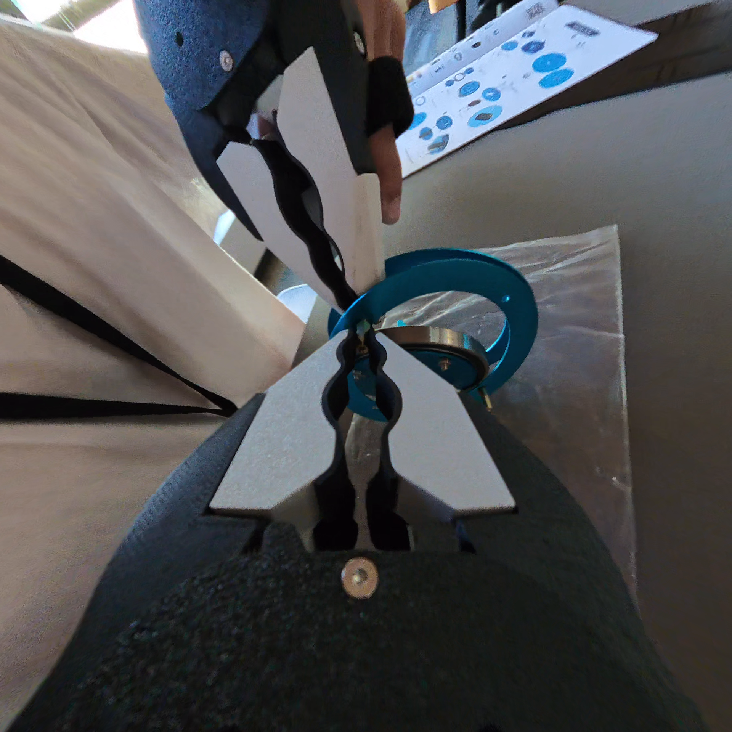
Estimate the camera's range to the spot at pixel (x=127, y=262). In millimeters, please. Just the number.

232

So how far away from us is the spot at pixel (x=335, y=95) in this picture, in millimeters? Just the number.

108

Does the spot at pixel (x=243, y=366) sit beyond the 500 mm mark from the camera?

No

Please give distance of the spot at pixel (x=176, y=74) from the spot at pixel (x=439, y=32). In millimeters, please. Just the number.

3756

